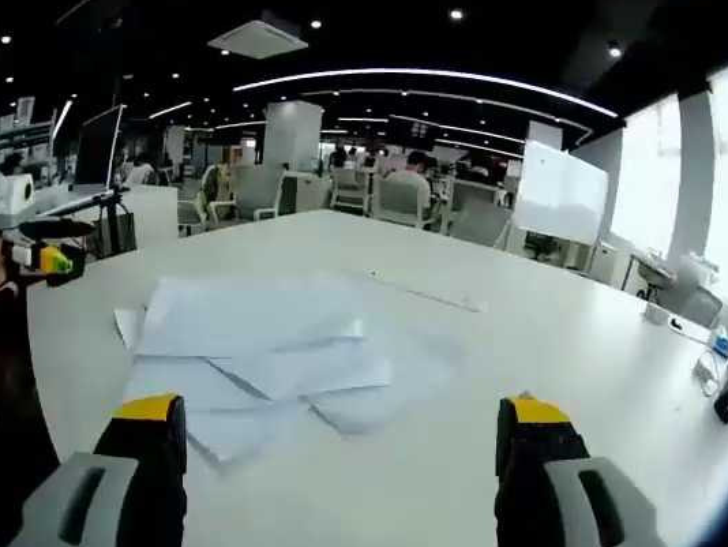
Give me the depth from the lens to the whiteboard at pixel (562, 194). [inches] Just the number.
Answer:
63.0
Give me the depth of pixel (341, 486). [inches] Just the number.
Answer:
6.9
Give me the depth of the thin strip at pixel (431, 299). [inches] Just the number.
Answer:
20.6
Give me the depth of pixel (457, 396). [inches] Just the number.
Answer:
11.4
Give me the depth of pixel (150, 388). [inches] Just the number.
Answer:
8.4
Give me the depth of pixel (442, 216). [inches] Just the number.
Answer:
97.3
